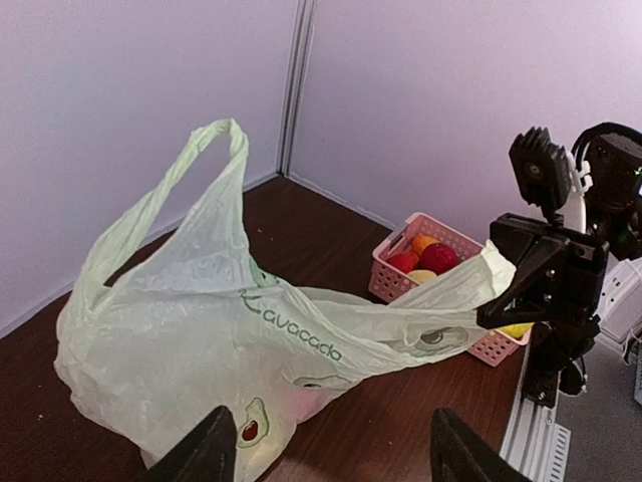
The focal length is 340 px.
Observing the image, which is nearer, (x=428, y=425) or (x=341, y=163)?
(x=428, y=425)

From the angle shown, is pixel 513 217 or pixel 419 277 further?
pixel 419 277

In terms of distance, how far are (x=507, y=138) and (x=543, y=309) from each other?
0.495m

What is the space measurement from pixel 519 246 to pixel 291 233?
52.2cm

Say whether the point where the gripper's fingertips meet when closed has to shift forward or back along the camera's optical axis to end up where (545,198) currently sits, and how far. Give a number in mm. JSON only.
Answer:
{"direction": "forward", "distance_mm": 100}

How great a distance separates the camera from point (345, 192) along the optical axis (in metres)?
0.864

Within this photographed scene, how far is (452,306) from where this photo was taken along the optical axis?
193 millimetres

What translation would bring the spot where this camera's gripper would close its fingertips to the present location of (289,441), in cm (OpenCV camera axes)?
(-5.1, 18.2, 28.0)

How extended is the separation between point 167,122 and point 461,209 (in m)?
0.632

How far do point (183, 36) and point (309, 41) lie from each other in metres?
0.337

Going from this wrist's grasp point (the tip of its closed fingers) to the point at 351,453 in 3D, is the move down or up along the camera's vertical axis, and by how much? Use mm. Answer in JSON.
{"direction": "down", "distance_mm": 200}

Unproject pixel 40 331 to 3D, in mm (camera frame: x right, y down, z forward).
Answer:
(-461, 128, 393)

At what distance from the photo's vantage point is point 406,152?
72.0 centimetres

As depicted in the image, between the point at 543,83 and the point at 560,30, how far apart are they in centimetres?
11.3

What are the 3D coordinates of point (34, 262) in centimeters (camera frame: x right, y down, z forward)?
(-48.0, 1.8, 40.6)

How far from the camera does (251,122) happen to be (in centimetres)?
72.7

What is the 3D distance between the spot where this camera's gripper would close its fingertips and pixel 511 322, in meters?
0.168

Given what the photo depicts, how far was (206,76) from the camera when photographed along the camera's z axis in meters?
0.555

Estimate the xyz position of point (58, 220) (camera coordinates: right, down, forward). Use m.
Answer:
(-0.437, -0.050, 0.424)

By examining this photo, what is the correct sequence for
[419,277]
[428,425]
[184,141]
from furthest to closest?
[184,141] > [419,277] > [428,425]

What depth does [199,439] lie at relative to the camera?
71 millimetres

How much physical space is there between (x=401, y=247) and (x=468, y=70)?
15.06 inches

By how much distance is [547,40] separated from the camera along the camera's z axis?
44.8 cm

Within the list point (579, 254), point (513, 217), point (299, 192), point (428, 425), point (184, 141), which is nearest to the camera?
point (579, 254)

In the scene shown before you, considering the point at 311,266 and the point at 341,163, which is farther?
the point at 341,163

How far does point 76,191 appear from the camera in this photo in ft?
1.428

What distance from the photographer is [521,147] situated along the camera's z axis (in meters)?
0.185
